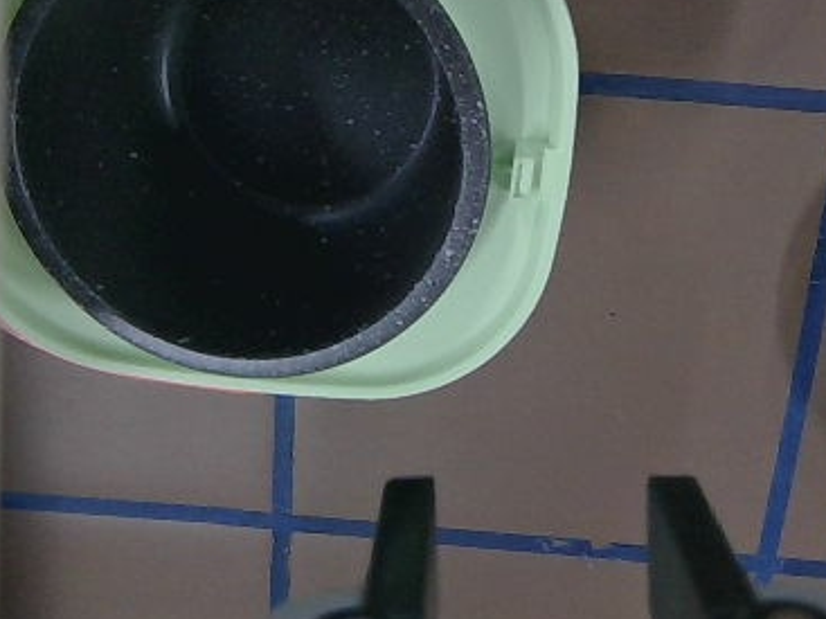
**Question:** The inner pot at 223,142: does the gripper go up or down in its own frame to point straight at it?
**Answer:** up

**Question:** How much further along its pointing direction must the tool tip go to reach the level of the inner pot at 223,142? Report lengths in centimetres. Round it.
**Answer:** about 27 centimetres

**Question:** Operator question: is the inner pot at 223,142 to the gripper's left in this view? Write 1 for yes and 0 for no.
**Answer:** 1

